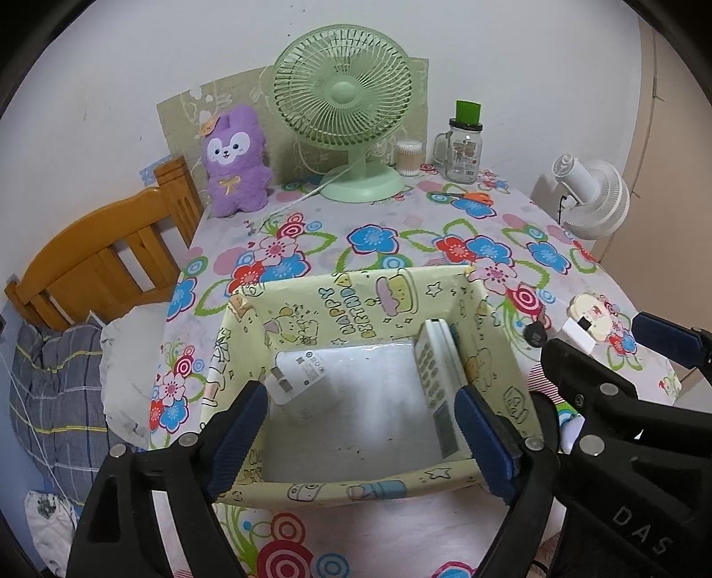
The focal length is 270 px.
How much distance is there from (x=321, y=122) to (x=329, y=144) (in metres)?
0.050

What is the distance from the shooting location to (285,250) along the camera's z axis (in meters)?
0.395

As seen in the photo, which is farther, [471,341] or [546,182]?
[546,182]

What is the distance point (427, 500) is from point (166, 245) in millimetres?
758

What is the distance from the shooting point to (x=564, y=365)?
0.085 metres

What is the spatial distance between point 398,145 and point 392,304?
18.23 inches

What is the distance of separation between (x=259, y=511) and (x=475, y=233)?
46.0 cm

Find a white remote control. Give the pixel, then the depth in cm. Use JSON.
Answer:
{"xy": [438, 378], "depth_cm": 20.4}

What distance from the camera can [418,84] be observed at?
0.451 metres

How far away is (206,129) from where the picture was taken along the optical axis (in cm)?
39.5

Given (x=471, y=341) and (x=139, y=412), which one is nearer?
(x=471, y=341)

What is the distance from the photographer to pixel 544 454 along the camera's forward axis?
5.8 cm

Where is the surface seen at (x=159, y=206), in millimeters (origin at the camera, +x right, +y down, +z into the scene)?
(-451, -236, 465)

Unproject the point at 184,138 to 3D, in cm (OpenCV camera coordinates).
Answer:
(-37.4, -37.2, 41.3)

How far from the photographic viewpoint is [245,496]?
0.106 metres

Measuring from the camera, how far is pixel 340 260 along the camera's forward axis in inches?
14.59

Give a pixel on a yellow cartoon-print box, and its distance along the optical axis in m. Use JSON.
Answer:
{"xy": [370, 289], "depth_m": 0.213}

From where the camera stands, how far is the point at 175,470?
5.4 centimetres

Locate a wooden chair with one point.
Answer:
(107, 254)

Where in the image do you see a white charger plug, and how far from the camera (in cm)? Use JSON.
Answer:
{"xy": [298, 374], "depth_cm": 19.5}
